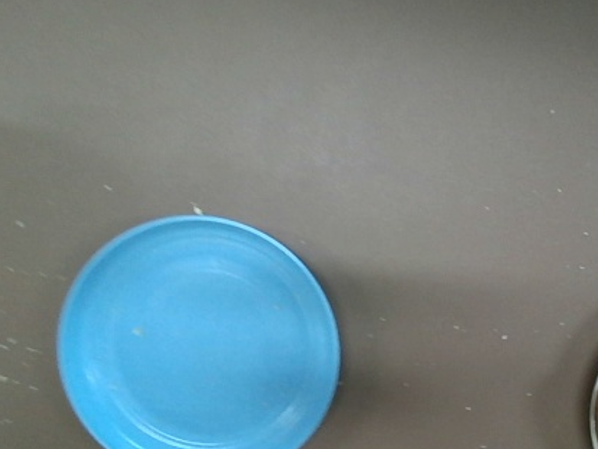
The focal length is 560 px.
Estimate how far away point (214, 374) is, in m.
0.42
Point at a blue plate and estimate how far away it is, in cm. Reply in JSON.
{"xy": [198, 337], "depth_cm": 41.6}
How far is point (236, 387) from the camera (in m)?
0.42
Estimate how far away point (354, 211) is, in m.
0.42
